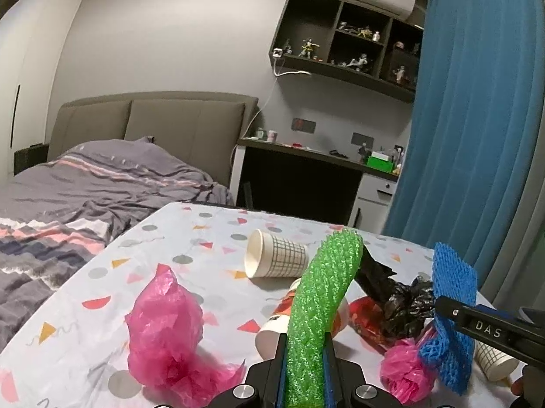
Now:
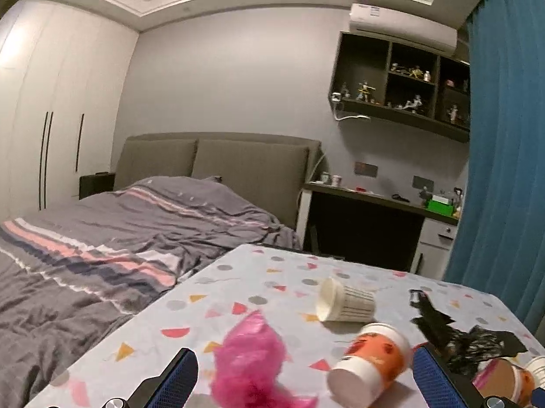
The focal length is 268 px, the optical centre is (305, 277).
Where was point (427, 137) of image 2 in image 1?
[370, 95]
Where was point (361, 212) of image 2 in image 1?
[297, 167]
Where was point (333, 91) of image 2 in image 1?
[274, 47]
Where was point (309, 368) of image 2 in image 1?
[236, 330]
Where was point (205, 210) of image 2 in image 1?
[137, 172]
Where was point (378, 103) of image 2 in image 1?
[322, 59]
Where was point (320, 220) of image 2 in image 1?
[254, 176]
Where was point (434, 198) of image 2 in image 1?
[373, 154]
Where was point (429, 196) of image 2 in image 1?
[368, 153]
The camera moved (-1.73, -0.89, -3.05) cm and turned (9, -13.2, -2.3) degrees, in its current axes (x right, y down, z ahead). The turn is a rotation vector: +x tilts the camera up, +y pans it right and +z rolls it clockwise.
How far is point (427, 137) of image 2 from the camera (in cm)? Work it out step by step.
Same point in image 1: (370, 95)
Lens distortion: too large to triangulate
Estimated depth ≈ 168.3 cm
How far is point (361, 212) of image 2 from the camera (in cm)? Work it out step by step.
Same point in image 1: (297, 167)
Lens distortion: too large to triangulate
Estimated depth ≈ 165.8 cm
